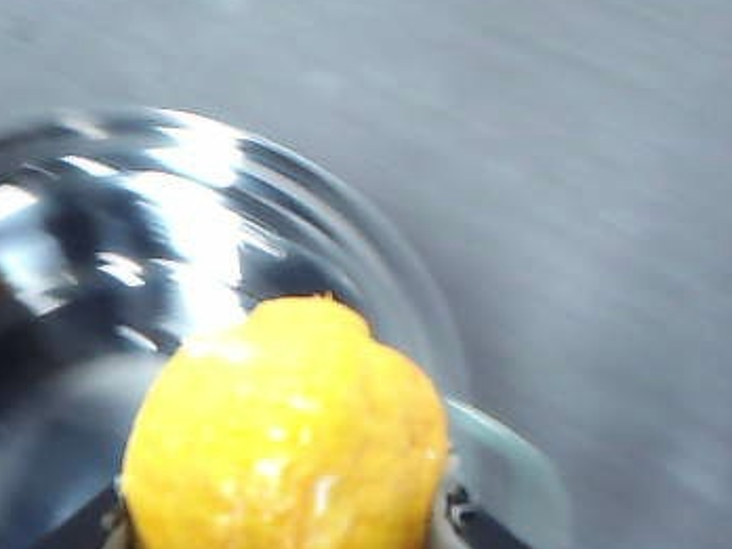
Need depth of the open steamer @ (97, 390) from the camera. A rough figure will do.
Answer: 405 millimetres
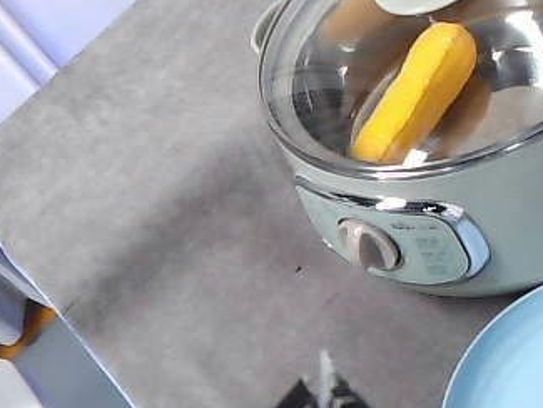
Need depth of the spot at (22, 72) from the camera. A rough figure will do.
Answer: 1544 millimetres
